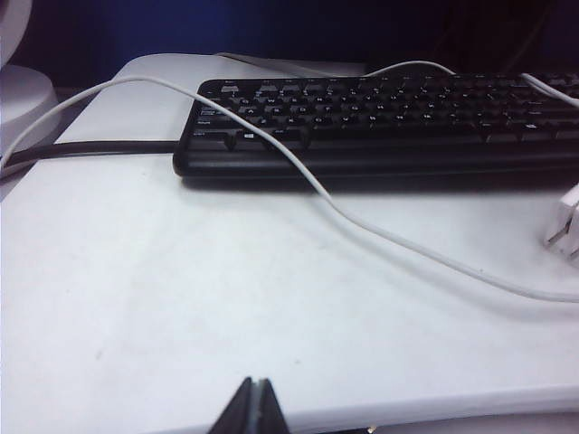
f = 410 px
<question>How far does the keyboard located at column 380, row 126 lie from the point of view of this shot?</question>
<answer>About 264 mm.</answer>
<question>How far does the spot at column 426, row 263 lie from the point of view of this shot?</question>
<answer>About 218 mm.</answer>
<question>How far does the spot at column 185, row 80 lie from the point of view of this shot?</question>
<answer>About 429 mm.</answer>
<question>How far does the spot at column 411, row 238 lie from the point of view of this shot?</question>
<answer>About 233 mm.</answer>
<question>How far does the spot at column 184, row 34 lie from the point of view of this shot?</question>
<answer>About 504 mm.</answer>
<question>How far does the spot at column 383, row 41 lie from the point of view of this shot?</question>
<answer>About 509 mm.</answer>
